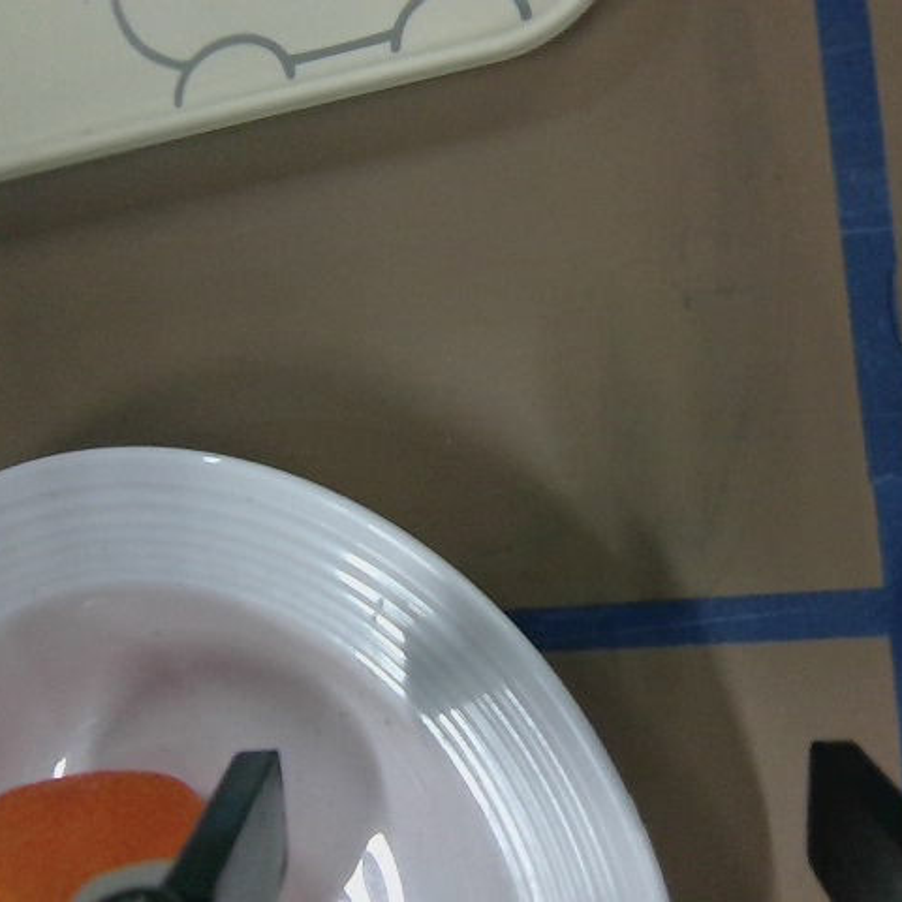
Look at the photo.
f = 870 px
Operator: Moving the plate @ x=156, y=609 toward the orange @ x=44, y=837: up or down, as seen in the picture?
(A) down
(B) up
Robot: (A) down
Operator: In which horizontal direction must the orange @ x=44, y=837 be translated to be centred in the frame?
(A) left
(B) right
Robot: (B) right
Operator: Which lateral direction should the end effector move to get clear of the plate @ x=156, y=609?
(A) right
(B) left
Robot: (A) right
